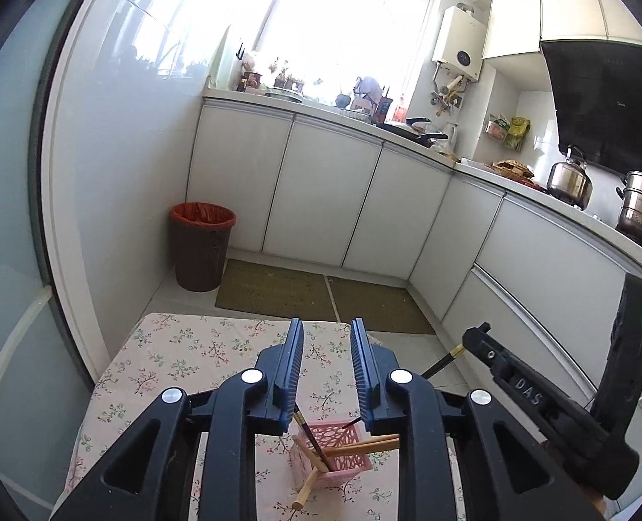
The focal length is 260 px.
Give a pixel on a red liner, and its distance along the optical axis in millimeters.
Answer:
(204, 214), 1015 millimeters

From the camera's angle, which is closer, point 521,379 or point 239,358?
point 521,379

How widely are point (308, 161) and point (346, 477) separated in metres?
1.06

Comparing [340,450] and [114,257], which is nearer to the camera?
[340,450]

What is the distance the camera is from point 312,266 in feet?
4.32

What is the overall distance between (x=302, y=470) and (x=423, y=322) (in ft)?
3.63

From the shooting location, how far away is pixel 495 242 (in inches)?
33.08

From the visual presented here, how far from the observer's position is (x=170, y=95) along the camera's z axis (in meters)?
0.58

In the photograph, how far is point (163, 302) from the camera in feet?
2.79

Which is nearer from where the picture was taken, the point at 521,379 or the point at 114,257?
the point at 521,379

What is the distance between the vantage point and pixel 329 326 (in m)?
0.59

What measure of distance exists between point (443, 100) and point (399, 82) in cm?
32.4

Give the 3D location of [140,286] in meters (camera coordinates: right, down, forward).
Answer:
(-0.606, 0.087, 0.731)

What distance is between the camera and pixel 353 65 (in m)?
1.39

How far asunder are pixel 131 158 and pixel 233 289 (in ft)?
2.22

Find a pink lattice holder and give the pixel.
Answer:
(338,462)

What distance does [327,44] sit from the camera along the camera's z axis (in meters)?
1.30

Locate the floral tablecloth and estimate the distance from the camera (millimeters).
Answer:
(192, 359), 407 millimeters

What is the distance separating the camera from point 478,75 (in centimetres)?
120.6

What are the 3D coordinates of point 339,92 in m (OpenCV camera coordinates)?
(0.110, -1.078, 1.441)
